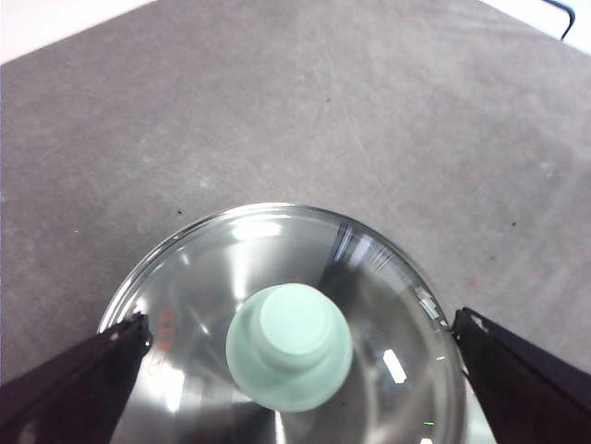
[request] Which is closest to the camera between the point at 5,46 and the point at 572,356?
[reply] The point at 572,356.
[request] Which is closest to the camera between the point at 487,266 and the point at 273,43?
[reply] The point at 487,266.
[request] Which is closest to the camera between the point at 6,58 and the point at 391,330?
[reply] The point at 391,330.
[request] If I'm looking through this camera, how far away is the point at 300,193?
[reply] 41.1 centimeters.
[request] Measure the straight-line distance from the point at 391,330 to the point at 572,356.
[reply] 23.7 centimeters.
